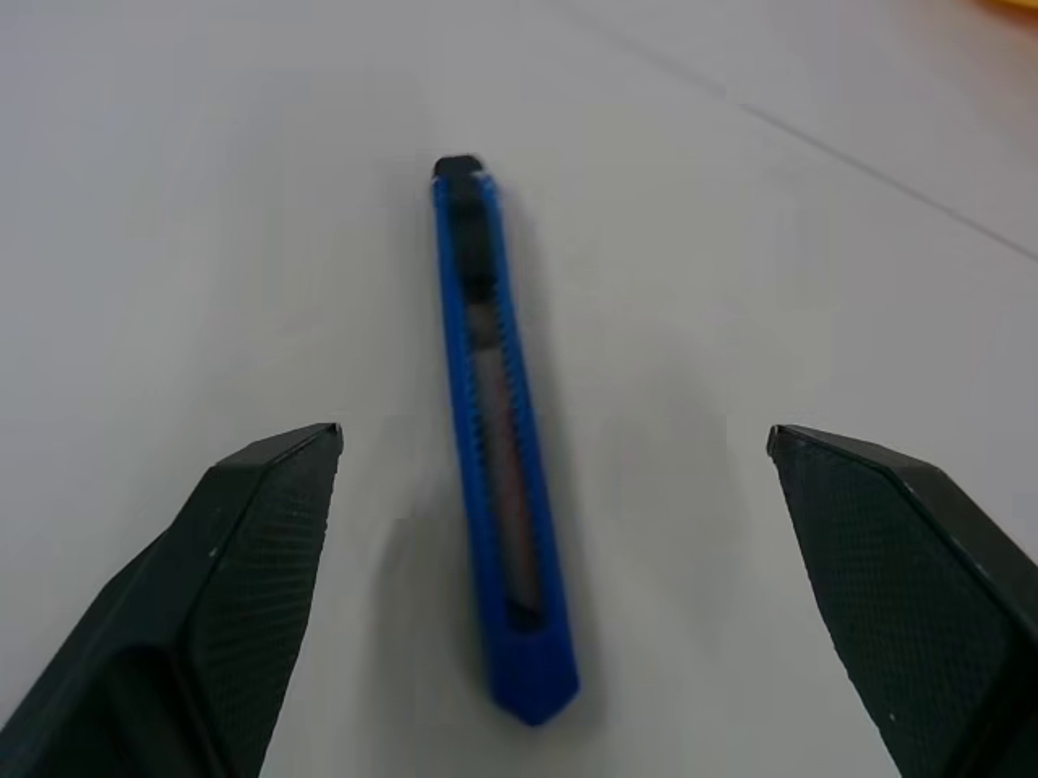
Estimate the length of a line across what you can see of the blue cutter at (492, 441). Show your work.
Real span ≈ 1.5 cm
Opposite edges: (458, 447), (535, 434)
Span in the image = √((535 − 458)² + (447 − 434)²) = 78 px
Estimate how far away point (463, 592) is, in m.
0.113
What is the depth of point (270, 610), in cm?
7.3
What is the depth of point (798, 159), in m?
0.182
